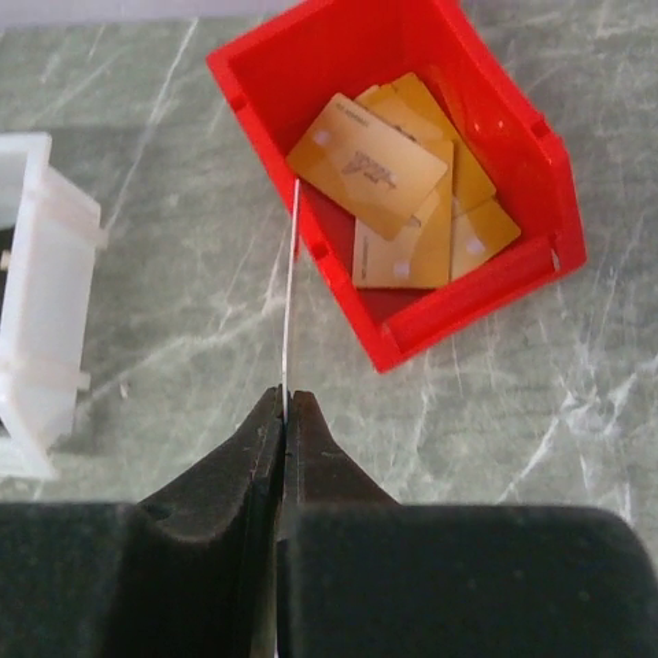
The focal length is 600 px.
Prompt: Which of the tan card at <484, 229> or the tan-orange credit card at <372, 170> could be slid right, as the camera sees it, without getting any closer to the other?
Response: the tan card

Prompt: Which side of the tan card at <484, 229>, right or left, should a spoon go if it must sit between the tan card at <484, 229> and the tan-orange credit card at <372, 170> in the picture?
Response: left

